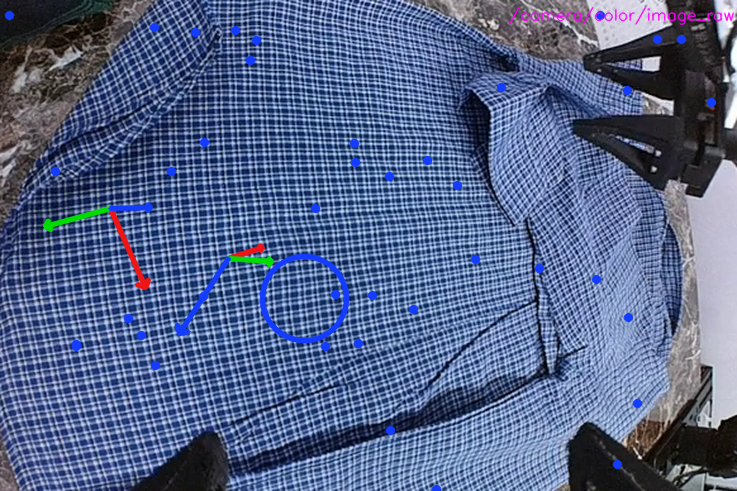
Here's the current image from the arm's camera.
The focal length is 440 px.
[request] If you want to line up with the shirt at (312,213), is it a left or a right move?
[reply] left
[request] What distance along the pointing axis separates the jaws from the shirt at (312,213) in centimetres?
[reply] 17.0
